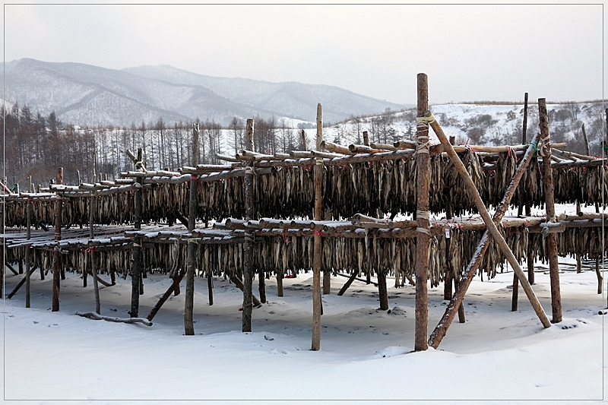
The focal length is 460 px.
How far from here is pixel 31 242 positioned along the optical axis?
493 inches

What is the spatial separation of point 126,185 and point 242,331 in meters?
4.48

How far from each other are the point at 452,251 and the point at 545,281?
9496 millimetres

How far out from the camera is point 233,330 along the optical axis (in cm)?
905

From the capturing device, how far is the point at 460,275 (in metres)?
6.91

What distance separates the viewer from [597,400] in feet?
12.9

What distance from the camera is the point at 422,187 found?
19.7ft

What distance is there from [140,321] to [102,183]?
3348 mm

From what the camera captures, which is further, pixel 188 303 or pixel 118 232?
pixel 118 232

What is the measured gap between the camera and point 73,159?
38.8 m

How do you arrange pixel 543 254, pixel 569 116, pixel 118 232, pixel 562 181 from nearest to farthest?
1. pixel 543 254
2. pixel 562 181
3. pixel 118 232
4. pixel 569 116

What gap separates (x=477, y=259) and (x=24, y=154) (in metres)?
41.5

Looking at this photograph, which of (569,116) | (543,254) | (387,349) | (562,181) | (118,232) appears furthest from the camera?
(569,116)

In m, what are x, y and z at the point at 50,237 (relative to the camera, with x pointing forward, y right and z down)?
(13.64, -7.55, 1.04)

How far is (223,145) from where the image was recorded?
4603 cm

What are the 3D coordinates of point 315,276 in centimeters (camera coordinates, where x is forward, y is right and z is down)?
(725, 17, 117)

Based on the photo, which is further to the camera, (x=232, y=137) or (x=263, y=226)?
(x=232, y=137)

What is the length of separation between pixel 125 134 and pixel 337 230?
4242 cm

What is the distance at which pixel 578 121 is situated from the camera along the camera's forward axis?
1666 inches

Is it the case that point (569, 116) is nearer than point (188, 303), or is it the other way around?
point (188, 303)

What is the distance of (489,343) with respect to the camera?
697 centimetres

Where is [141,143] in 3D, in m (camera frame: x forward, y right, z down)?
(46.41, -16.44, -5.93)

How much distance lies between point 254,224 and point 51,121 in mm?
46288
